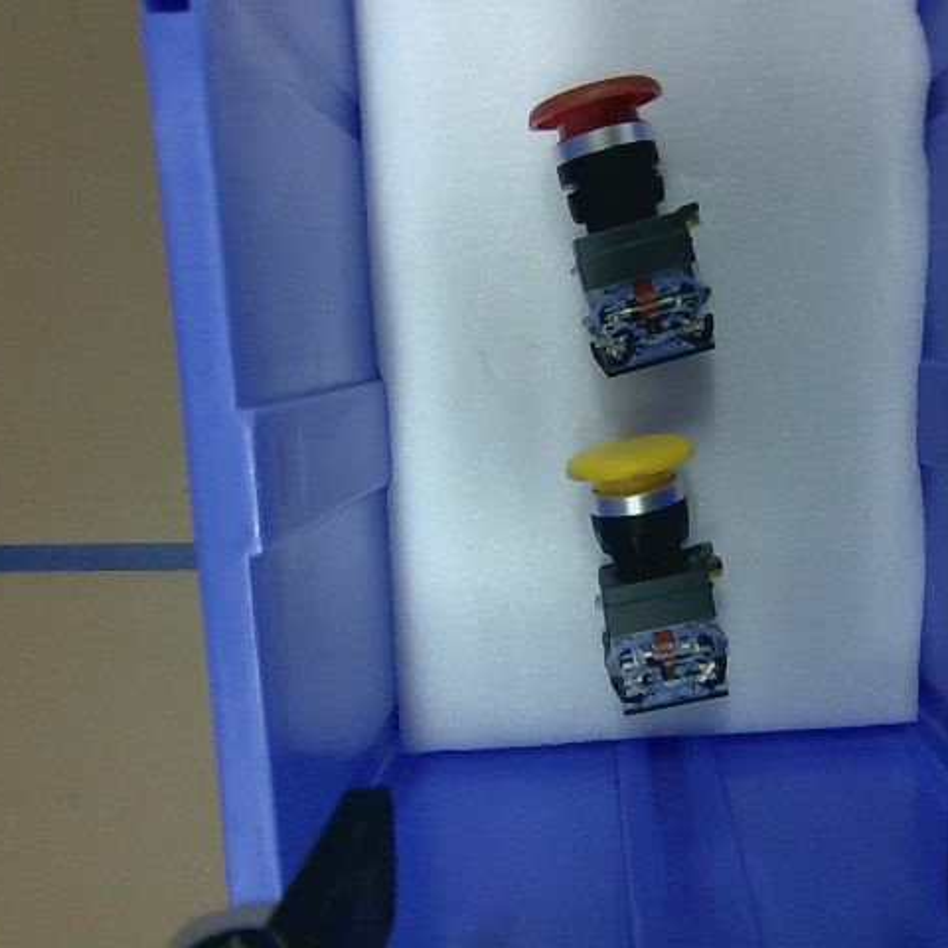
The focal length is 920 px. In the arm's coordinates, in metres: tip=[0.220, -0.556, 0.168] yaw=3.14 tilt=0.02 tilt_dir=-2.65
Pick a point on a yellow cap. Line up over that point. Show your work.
Yellow cap: pixel (632, 465)
Where the gripper would land: (647, 635)
Gap right in the picture ≈ -0.003 m
Gap up in the picture ≈ 0.051 m
Picture right, in the arm's axes = (cos(yaw), sin(yaw)) = (cos(3.14), sin(3.14)) = (-1.000, 0.002)
Picture up, in the arm's axes = (-sin(yaw), cos(yaw)) = (-0.002, -1.000)
Move = gap right * picture right + gap up * picture up = -0.003 * (-1.000, 0.002) + 0.051 * (-0.002, -1.000) = (0.003, -0.051) m
New position = tip + move = (0.220, -0.556) + (0.003, -0.051) = (0.223, -0.607) m
Length of the move = sqrt(0.003^2 + (-0.051)^2) = 0.051 m
Lined up before the move (within 0.02 m)? 0.051 >= 0.02, so no
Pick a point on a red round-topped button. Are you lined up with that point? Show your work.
Red round-topped button: pixel (601, 103)
Where the gripper would land: (647, 635)
Gap right in the picture ≈ -0.010 m
Gap up in the picture ≈ 0.149 m
Picture right, in the arm's axes = (cos(yaw), sin(yaw)) = (cos(3.14), sin(3.14)) = (-1.000, 0.002)
Picture up, in the arm's axes = (-sin(yaw), cos(yaw)) = (-0.002, -1.000)
Move = gap right * picture right + gap up * picture up = -0.010 * (-1.000, 0.002) + 0.149 * (-0.002, -1.000) = (0.010, -0.149) m
New position = tip + move = (0.220, -0.556) + (0.010, -0.149) = (0.230, -0.705) m
Length of the move = sqrt(0.010^2 + (-0.149)^2) = 0.149 m
Lined up (within 0.02 m)? 0.149 >= 0.02, so no
